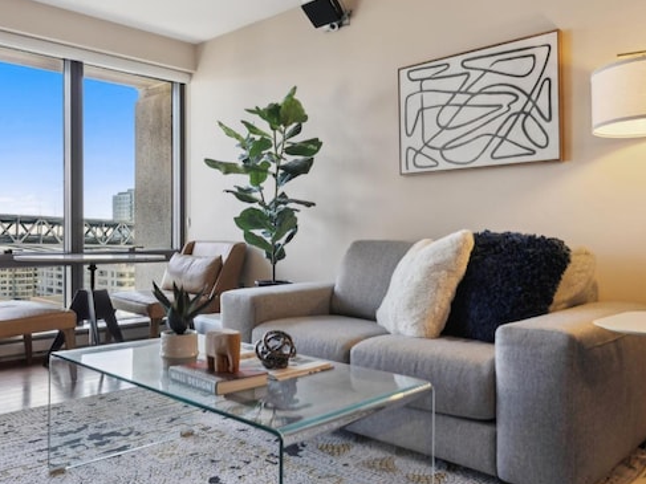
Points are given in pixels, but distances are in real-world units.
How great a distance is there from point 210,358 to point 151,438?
88 centimetres

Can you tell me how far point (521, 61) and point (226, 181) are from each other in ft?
8.40

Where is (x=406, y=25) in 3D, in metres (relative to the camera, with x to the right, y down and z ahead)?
(0.50, -1.29, 3.36)

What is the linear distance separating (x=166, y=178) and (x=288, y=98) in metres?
1.88

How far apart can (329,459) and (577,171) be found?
5.83ft

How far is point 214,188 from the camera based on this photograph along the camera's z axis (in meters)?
4.71

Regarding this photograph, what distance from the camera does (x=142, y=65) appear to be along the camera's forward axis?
15.1 ft

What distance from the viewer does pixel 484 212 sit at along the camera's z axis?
3016 millimetres

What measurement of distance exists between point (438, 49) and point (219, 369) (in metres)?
2.32

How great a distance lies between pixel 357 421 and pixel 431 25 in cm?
248

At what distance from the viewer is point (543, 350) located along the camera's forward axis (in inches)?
69.3

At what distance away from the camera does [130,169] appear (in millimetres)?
4774

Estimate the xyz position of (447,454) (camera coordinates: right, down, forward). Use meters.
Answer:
(0.45, 0.77, 2.03)

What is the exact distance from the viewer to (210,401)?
1536 millimetres

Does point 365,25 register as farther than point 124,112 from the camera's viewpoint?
No

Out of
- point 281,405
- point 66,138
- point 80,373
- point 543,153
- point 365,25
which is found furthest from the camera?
point 66,138

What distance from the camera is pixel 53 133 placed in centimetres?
430

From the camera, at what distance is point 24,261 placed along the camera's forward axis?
3.74 meters

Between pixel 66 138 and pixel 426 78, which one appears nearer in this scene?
pixel 426 78

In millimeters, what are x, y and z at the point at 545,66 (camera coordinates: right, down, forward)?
(1085, -852, 2747)

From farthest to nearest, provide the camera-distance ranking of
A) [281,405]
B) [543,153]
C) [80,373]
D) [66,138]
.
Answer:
[66,138], [543,153], [80,373], [281,405]

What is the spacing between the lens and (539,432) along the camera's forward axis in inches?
69.6

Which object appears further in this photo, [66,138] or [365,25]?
[66,138]
